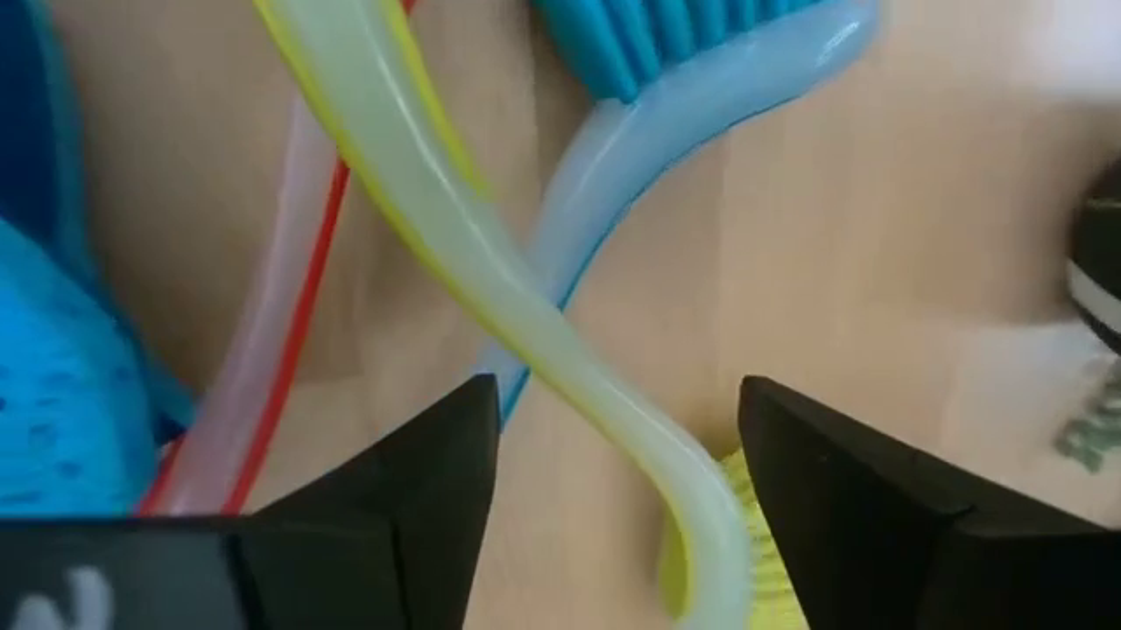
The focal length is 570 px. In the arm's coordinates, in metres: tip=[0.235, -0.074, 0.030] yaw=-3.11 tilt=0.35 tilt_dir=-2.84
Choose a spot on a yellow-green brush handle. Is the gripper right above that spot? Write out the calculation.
Yellow-green brush handle: at (524, 333)
Where the gripper would land: (580, 376)
Gap right in the image ≈ -0.013 m
Gap up in the image ≈ 0.012 m
Image right, in the arm's axes = (cos(yaw), sin(yaw)) = (cos(-3.11), sin(-3.11)) = (-1.000, -0.032)
Image up, in the arm's axes = (-sin(yaw), cos(yaw)) = (0.032, -1.000)
Move = gap right * image right + gap up * image up = -0.013 * (-1.000, -0.032) + 0.012 * (0.032, -1.000) = (0.013, -0.012) m
Target = tip + move = (0.235, -0.074) + (0.013, -0.012) = (0.248, -0.086) m
Length of the move = sqrt(0.013^2 + (-0.012)^2) = 0.018 m
Lined up (within 0.02 m)? 0.018 < 0.02, so yes
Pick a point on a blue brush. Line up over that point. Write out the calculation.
Blue brush: at (703, 70)
Where the gripper would land: (580, 376)
Gap right in the image ≈ 0.022 m
Gap up in the image ≈ 0.063 m
Image right, in the arm's axes = (cos(yaw), sin(yaw)) = (cos(-3.11), sin(-3.11)) = (-1.000, -0.032)
Image up, in the arm's axes = (-sin(yaw), cos(yaw)) = (0.032, -1.000)
Move = gap right * image right + gap up * image up = 0.022 * (-1.000, -0.032) + 0.063 * (0.032, -1.000) = (-0.020, -0.064) m
Target = tip + move = (0.235, -0.074) + (-0.020, -0.064) = (0.215, -0.138) m
Length of the move = sqrt((-0.020)^2 + (-0.064)^2) = 0.067 m
Lined up before the move (within 0.02 m)? 0.067 >= 0.02, so no
